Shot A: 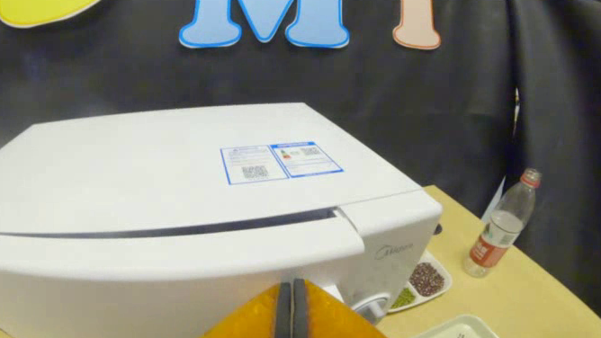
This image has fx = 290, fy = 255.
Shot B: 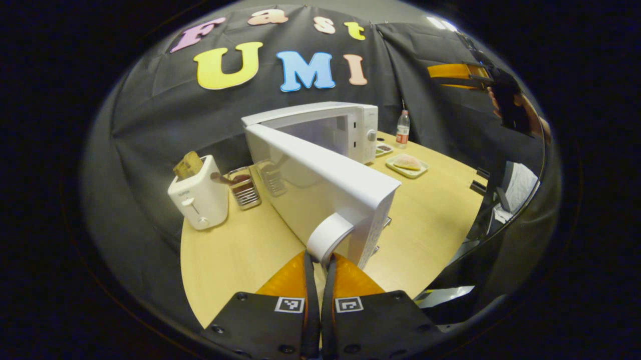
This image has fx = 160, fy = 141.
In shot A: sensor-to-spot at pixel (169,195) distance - 17.8 cm
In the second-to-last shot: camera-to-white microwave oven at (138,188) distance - 18.1 cm
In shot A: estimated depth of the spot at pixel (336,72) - 63.0 cm
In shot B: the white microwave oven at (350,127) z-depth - 53.0 cm
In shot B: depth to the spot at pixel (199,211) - 33.9 cm
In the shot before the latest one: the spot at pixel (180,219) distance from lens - 15.8 cm
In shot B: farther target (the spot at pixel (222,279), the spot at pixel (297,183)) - the spot at pixel (222,279)
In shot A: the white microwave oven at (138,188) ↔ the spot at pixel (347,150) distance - 18.3 cm
